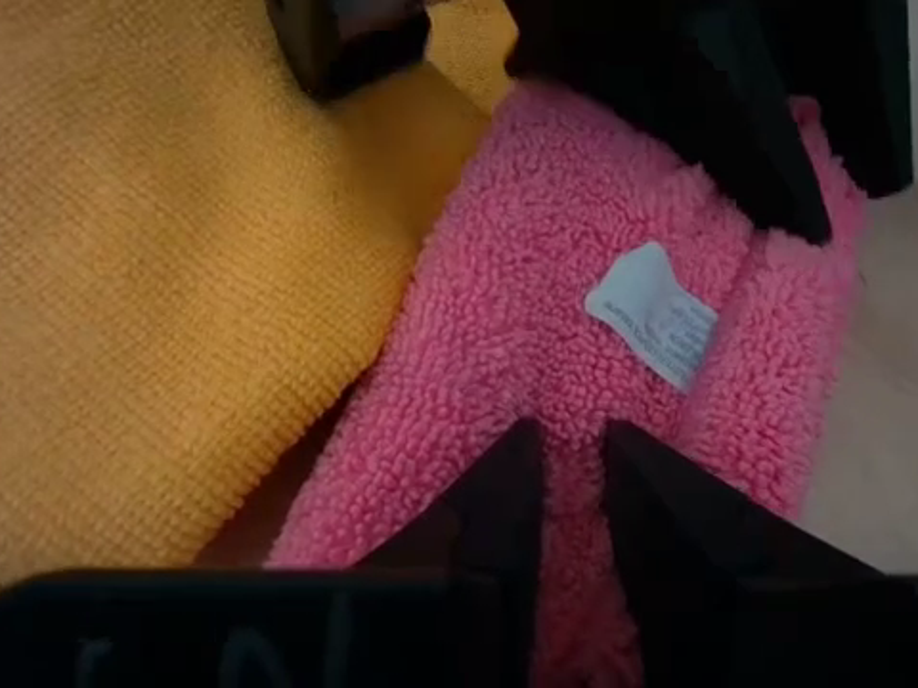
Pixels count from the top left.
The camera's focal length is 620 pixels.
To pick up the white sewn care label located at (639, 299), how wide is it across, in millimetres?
24 millimetres.
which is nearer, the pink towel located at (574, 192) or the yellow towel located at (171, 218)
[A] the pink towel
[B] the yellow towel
B
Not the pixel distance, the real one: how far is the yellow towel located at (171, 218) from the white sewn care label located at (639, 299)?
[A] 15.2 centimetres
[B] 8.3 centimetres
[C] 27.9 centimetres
B
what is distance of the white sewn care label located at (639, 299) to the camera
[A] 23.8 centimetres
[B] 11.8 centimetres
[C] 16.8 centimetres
B
